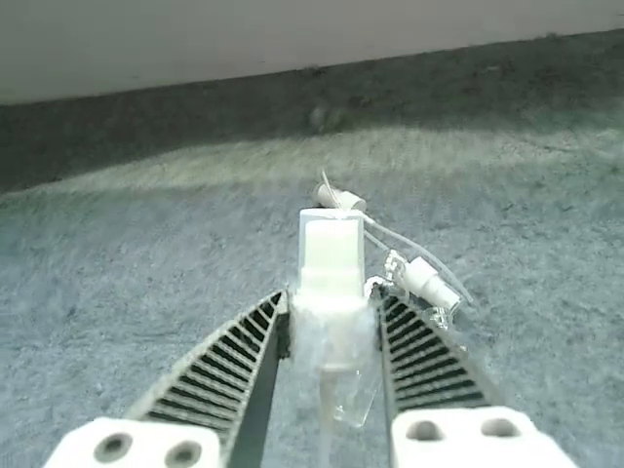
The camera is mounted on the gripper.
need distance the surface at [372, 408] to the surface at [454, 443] ~21.1 centimetres.
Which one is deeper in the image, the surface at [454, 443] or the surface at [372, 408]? The surface at [372, 408].
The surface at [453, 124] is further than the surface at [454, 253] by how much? ~7.1 centimetres.
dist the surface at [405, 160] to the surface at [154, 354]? ~24.9 centimetres.
